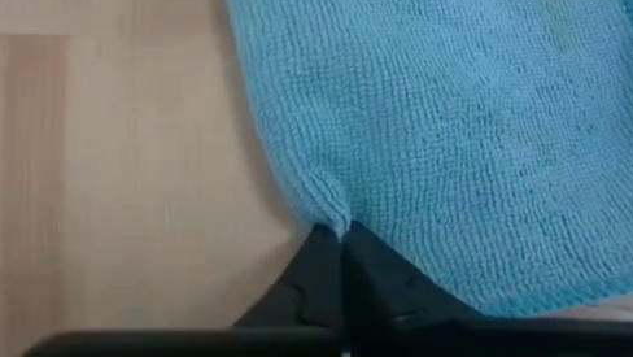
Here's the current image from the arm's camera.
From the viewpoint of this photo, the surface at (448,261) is 117 millimeters away.
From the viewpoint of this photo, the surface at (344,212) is 110 millimeters away.
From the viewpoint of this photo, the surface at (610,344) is 37 millimeters away.
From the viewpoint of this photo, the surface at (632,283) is 125 millimeters away.
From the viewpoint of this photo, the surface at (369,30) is 124 millimeters away.
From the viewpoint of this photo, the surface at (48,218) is 93 millimeters away.
